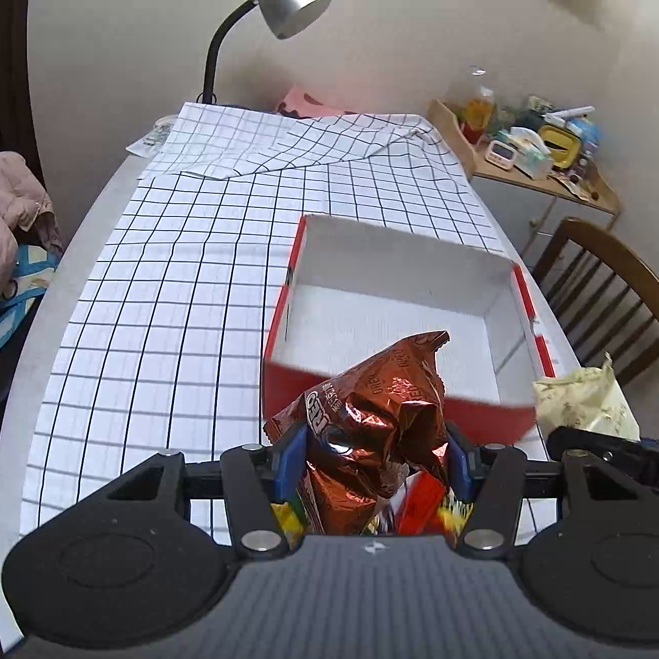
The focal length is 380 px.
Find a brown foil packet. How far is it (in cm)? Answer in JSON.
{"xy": [375, 419], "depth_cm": 13.6}
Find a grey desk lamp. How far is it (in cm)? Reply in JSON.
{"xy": [285, 16], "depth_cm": 51.2}
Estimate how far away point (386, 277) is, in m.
0.49
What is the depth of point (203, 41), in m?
0.69
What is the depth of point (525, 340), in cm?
41.8
